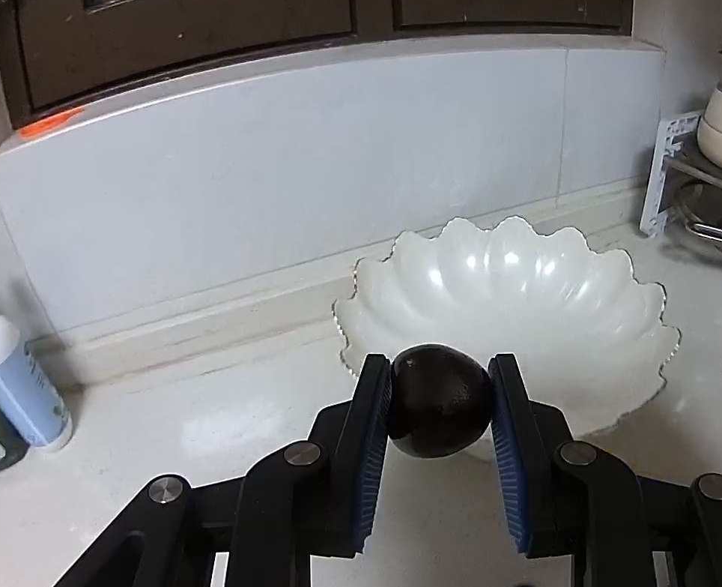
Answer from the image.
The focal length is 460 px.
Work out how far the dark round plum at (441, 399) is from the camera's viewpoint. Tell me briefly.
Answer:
I'd say 4.2 inches.
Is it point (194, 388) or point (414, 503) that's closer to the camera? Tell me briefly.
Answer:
Point (414, 503), I think.
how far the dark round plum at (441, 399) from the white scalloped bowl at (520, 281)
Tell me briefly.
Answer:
Roughly 15.0 inches in a straight line.
